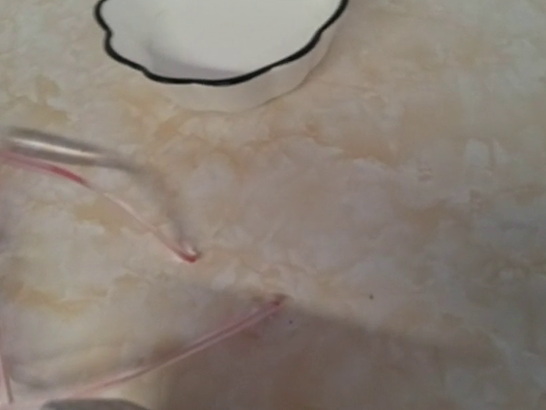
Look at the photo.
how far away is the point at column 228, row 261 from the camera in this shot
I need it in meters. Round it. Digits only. 0.24
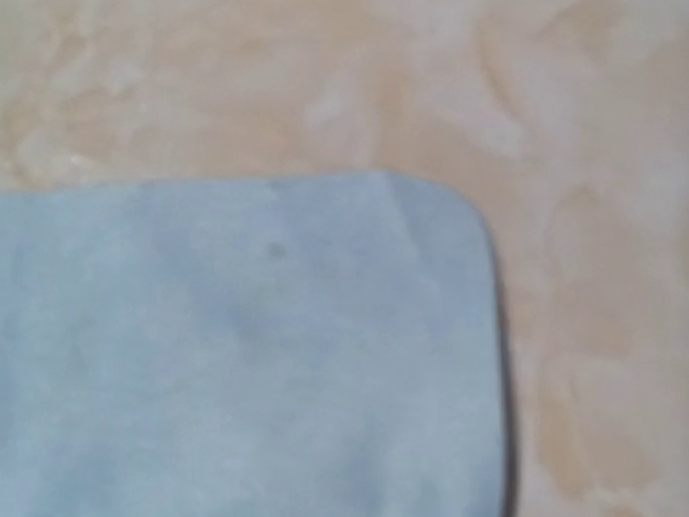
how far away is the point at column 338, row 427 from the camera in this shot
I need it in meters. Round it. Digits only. 0.11
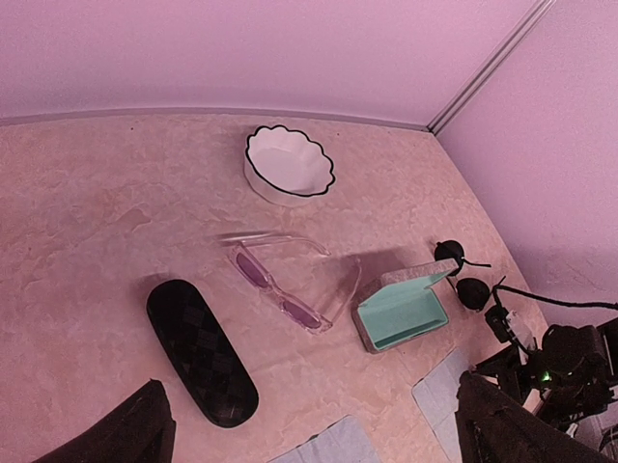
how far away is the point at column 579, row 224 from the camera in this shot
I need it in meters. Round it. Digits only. 0.64
